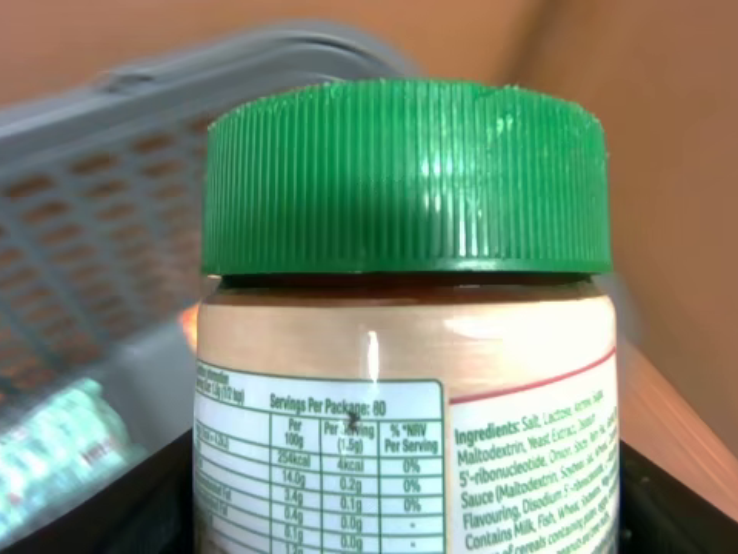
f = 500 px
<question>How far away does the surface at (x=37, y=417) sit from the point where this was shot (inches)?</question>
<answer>Around 16.2 in</answer>
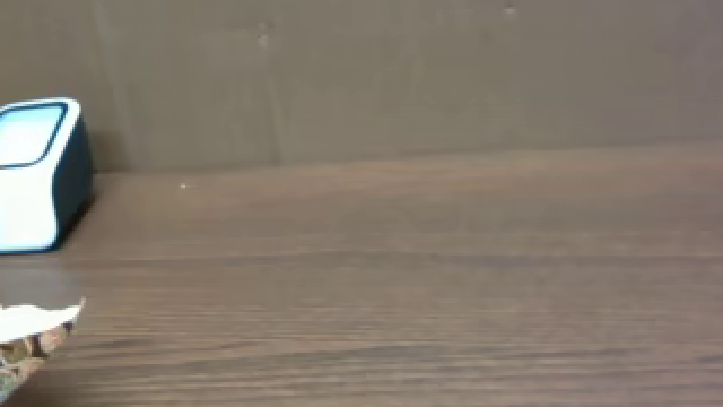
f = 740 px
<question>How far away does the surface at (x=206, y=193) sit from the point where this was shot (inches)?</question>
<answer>Around 24.1 in</answer>
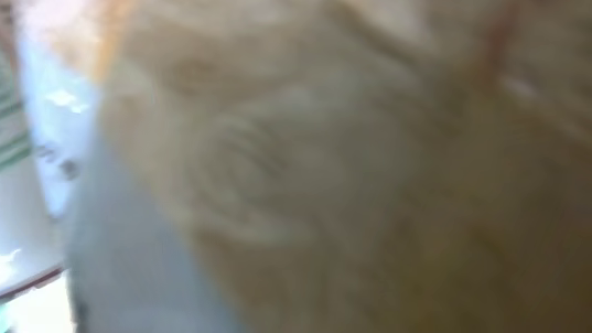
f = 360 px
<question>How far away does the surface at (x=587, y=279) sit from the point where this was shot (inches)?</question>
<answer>Around 3.1 in</answer>
